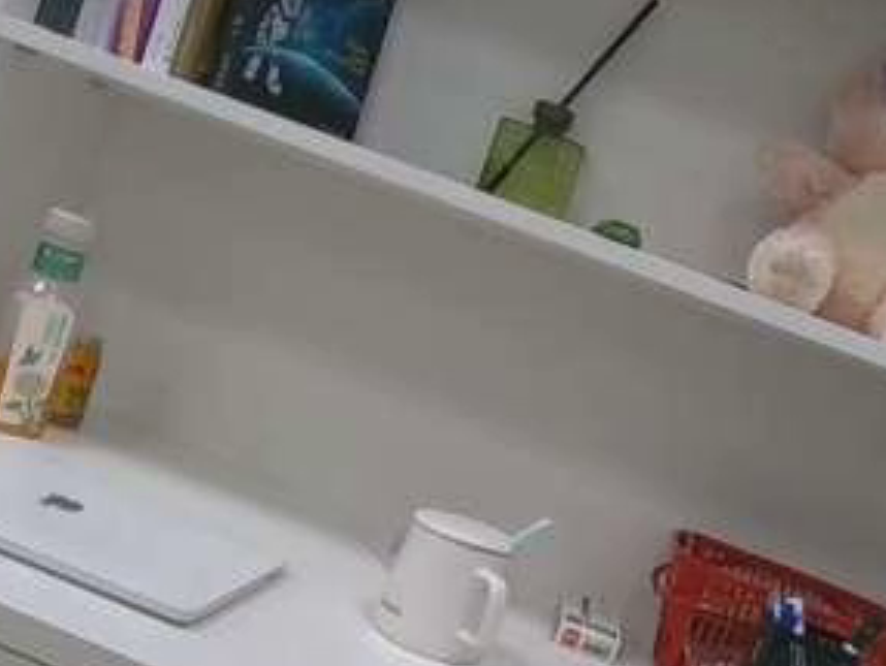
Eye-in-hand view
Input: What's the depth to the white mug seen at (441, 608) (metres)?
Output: The white mug seen at (441, 608) has a depth from the camera of 0.881 metres.
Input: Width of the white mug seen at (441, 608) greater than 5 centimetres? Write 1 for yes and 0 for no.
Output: 1
